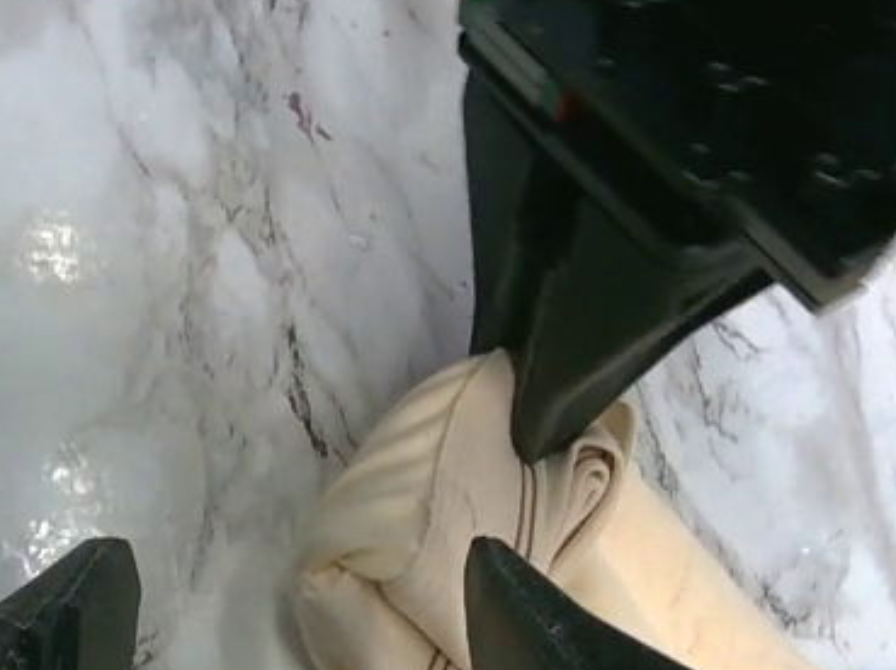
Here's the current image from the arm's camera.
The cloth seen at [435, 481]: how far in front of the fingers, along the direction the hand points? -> Around 1.0in.
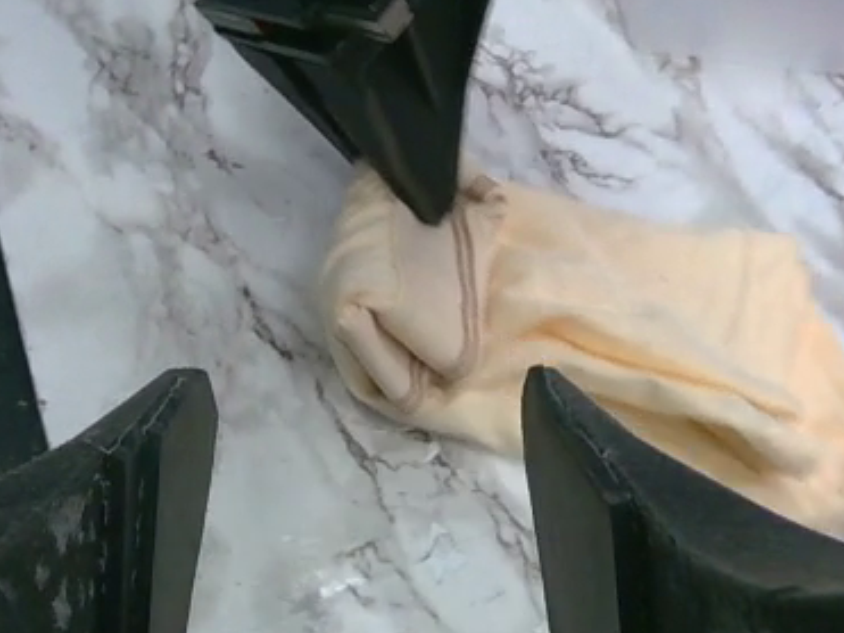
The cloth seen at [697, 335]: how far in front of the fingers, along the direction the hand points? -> Around 3.1in.
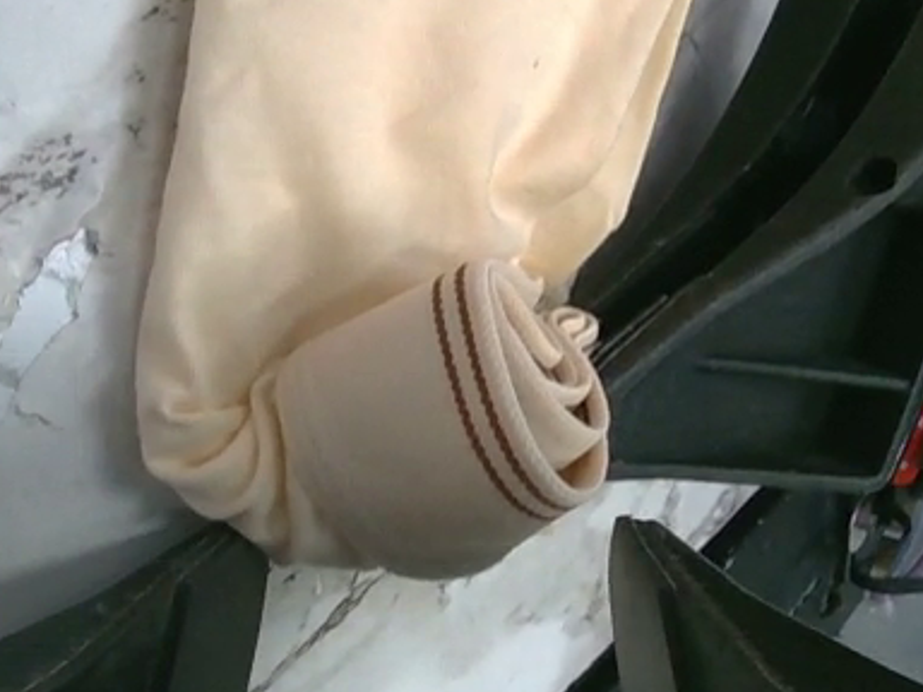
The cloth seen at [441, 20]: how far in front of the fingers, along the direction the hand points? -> Around 2.1in.
